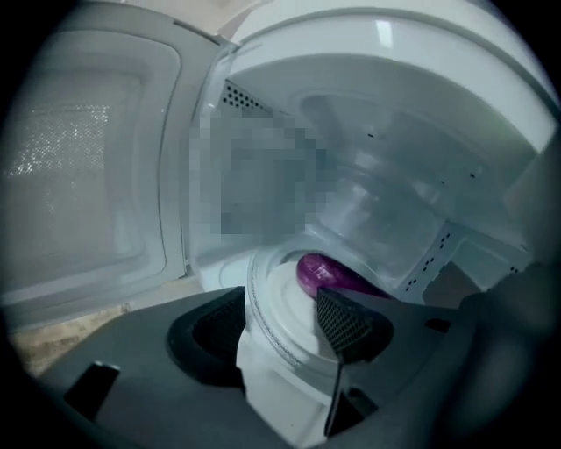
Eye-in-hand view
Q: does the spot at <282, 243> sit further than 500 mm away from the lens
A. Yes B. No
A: B
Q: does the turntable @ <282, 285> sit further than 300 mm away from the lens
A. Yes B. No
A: B
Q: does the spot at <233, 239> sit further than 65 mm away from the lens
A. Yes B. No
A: A
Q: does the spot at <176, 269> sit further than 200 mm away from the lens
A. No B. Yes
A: A
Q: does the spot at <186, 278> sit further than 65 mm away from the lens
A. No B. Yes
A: B
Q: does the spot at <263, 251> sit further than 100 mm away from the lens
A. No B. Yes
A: B
